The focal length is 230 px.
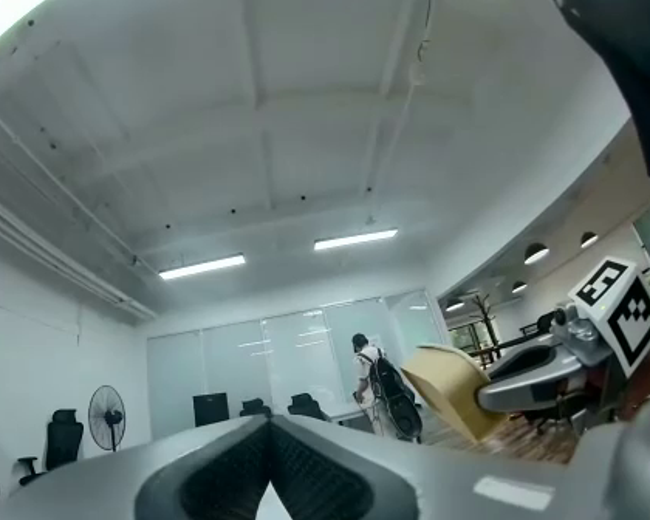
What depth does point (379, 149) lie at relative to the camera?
3443mm

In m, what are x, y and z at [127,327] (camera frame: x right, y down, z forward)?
(-3.586, 1.117, 3.196)

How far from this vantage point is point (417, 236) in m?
5.32

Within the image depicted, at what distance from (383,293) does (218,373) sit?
3.49m

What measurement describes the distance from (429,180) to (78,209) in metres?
5.58

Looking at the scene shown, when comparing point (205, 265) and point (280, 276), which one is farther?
point (280, 276)

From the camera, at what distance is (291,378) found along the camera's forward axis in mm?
3580

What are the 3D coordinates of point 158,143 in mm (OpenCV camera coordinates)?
(-1850, -1474, 2246)

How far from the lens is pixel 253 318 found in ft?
13.18

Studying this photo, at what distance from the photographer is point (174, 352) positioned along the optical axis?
344.8 centimetres

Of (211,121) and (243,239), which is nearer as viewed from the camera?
(211,121)

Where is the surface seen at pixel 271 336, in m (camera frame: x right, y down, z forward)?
(-0.929, 1.354, 3.899)

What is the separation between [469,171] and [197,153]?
454.2 cm

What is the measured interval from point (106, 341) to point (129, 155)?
2.85 m

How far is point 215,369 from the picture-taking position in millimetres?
3435

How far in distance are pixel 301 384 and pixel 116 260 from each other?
3991 mm

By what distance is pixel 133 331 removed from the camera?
333.0cm

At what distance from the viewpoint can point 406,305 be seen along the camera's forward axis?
468.5 cm

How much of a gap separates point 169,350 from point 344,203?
164.00 inches

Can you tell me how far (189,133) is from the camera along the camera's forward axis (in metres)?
2.34
